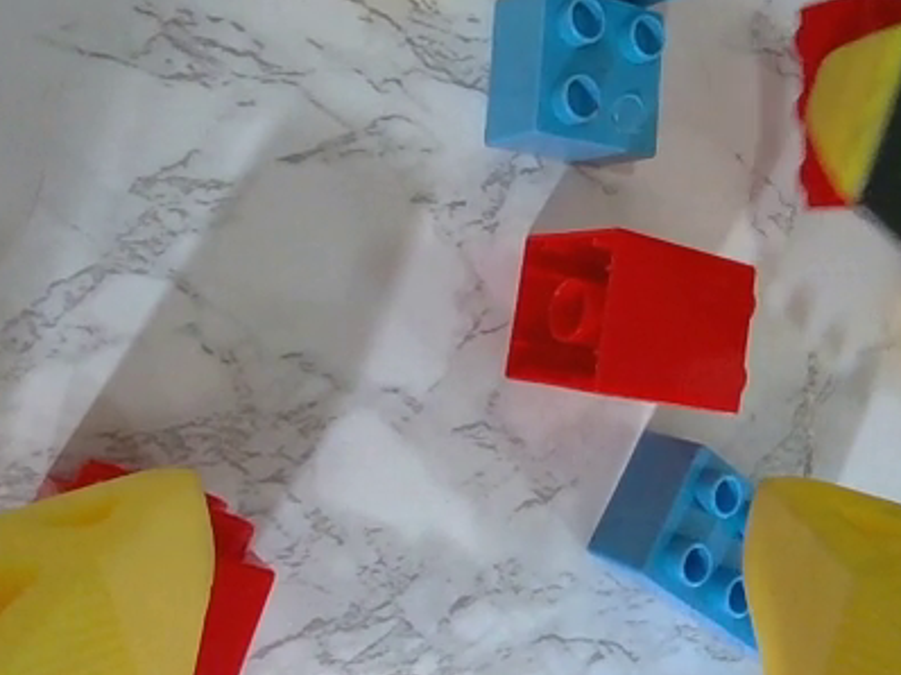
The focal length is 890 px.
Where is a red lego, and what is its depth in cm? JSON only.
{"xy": [632, 322], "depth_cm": 16.9}
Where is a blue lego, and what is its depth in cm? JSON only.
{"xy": [689, 513], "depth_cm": 19.1}
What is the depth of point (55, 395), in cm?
14.6
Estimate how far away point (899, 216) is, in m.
0.166
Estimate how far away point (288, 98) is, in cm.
16.8
